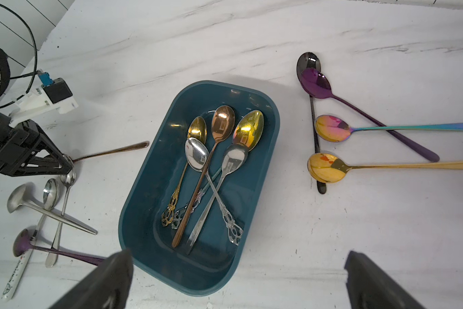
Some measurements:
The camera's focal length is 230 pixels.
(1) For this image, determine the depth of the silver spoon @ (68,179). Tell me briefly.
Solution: Looks like 41 cm.
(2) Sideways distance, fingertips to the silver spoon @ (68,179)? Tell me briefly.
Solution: 30 cm to the left, roughly.
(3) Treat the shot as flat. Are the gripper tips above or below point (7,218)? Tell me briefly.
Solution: The gripper tips appear below point (7,218) in the shot.
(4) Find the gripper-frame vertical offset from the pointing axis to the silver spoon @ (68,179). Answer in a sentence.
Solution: It's 16 cm down.
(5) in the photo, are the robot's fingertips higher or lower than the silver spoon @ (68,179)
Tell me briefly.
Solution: The robot's fingertips are lower in the photo.
